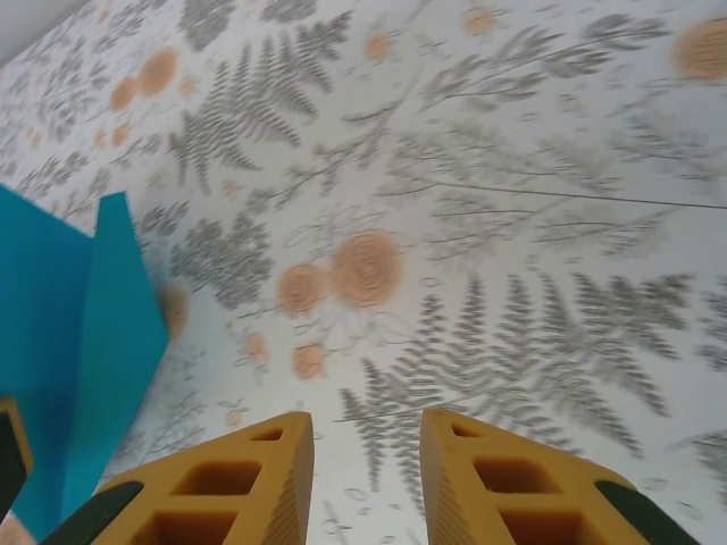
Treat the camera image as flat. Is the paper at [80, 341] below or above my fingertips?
In the camera image, the paper at [80, 341] is above the fingertips.
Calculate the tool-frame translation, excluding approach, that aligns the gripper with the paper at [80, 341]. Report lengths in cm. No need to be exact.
You'd move 17 cm left and 9 cm down.
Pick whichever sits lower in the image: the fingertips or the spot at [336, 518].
The spot at [336, 518] is lower in the image.
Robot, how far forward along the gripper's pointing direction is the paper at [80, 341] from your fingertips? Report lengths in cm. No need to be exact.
15 cm from the fingertips.
